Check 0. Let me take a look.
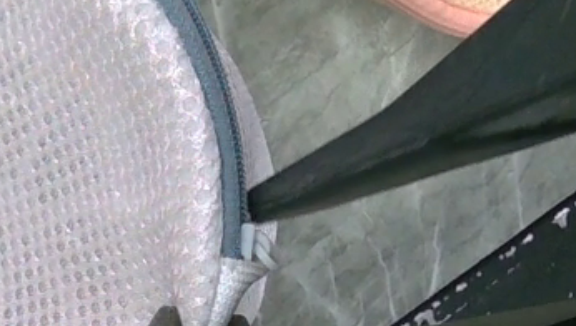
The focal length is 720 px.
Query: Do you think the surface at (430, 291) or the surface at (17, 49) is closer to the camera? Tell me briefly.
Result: The surface at (17, 49), I think.
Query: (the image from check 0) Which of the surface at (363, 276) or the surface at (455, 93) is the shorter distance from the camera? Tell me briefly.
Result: The surface at (455, 93) is the nearer one.
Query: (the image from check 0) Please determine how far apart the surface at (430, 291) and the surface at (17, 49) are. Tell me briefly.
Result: Straight line: 22.6 cm.
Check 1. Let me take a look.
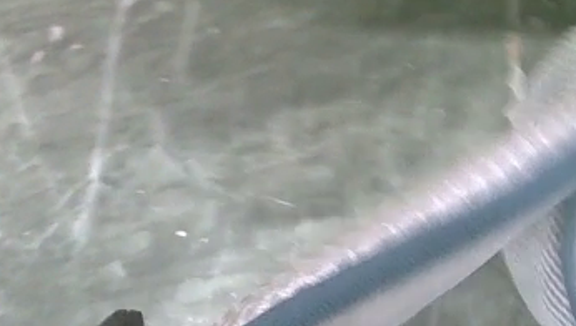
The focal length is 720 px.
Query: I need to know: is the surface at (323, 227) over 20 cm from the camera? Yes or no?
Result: Yes
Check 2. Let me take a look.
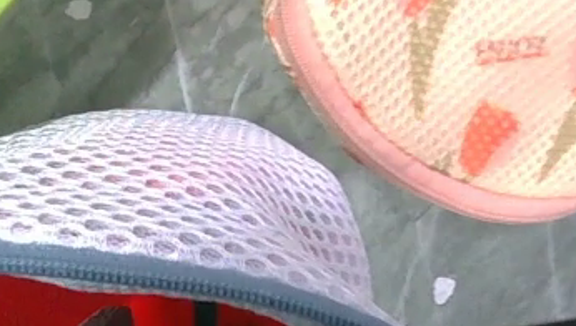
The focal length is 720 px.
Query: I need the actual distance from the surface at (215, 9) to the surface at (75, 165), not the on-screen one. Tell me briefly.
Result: I get 13.2 cm.
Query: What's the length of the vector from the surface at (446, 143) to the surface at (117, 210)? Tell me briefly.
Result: Roughly 12.3 cm in a straight line.
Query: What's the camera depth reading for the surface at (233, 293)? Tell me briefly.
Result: Looks like 10.2 cm.
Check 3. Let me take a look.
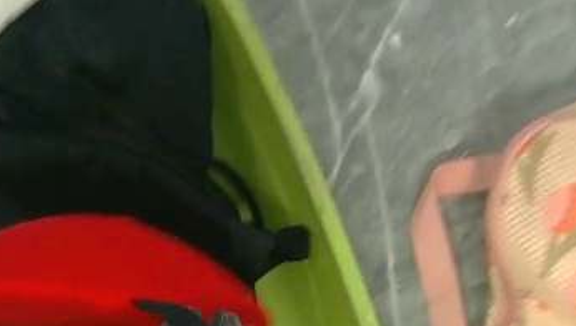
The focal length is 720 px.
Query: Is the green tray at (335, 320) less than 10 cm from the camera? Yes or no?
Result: No
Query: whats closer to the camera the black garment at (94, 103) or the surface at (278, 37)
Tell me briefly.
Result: The black garment at (94, 103) is closest.
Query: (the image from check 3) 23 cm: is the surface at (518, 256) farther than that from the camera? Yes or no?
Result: Yes
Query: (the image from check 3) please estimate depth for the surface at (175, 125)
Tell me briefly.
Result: 34.9 cm from the camera.
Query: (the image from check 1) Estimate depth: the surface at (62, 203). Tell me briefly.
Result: Approximately 32.0 cm.
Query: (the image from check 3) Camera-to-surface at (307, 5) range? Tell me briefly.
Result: Close to 45.6 cm.
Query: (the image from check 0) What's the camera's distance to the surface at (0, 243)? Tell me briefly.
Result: It's 16.8 cm away.
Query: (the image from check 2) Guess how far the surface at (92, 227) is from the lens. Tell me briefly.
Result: 10.3 cm, roughly.
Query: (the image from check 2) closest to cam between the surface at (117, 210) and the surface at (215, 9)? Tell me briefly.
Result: The surface at (117, 210).
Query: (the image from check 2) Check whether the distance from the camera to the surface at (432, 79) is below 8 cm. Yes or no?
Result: No
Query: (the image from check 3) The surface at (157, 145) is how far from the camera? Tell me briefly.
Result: I'd say 32.6 cm.
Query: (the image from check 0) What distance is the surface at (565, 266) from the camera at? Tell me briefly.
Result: The surface at (565, 266) sits about 34.3 cm away.
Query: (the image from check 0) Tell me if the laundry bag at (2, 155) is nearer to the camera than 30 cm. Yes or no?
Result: Yes
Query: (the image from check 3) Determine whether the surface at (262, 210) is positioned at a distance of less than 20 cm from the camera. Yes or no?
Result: No
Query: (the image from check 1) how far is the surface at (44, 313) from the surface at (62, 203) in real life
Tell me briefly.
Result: Best guess: 5.4 cm.
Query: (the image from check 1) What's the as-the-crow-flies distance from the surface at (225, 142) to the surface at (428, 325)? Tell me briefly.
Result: Just about 12.6 cm.
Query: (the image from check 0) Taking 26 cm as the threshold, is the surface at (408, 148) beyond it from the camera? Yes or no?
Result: No
